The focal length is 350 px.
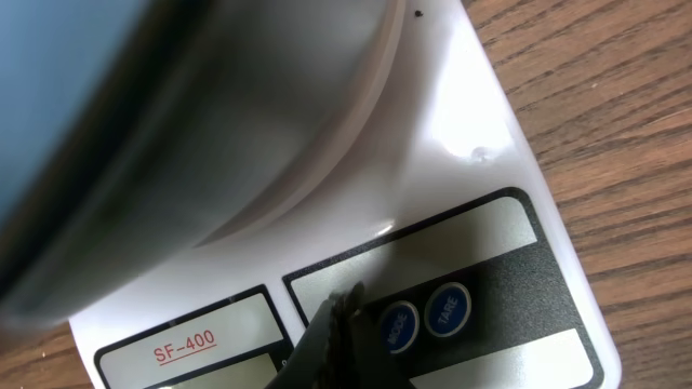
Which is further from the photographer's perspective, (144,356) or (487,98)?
(144,356)

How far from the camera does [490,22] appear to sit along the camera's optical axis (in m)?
0.107

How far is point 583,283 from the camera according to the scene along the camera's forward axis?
8.5cm

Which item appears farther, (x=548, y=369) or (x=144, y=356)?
(x=144, y=356)

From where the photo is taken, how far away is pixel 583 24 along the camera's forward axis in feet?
0.331

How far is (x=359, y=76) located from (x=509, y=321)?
7.4 cm

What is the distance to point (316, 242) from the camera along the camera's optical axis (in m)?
0.096

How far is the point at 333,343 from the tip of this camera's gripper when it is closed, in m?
0.019

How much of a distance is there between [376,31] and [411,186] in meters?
0.041

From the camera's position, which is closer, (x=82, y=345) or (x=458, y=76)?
(x=458, y=76)

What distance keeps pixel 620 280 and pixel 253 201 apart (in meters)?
0.105

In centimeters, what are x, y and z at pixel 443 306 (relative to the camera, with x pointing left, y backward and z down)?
(-2.5, -9.1, 2.9)

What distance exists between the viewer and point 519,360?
0.089 meters

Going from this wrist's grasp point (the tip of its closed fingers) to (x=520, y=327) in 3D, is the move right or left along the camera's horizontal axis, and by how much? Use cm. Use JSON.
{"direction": "right", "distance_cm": 4.5}

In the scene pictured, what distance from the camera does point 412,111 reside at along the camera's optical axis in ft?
0.294

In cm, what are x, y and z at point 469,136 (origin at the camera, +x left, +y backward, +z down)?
(-3.0, -8.7, -1.5)

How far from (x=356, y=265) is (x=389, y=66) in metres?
0.053

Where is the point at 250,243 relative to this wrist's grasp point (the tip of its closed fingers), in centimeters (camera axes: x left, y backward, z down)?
(2.7, -0.5, -2.0)

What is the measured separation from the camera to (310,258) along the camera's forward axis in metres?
0.096

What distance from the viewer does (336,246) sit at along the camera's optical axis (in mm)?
95

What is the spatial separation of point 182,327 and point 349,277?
5.5 centimetres

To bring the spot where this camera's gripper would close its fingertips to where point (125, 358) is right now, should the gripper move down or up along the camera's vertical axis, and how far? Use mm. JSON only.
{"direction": "down", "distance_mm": 19}

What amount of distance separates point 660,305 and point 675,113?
53mm

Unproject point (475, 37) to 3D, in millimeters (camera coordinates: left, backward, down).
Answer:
(-32, -87, -39)

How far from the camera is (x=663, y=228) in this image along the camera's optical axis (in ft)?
0.314
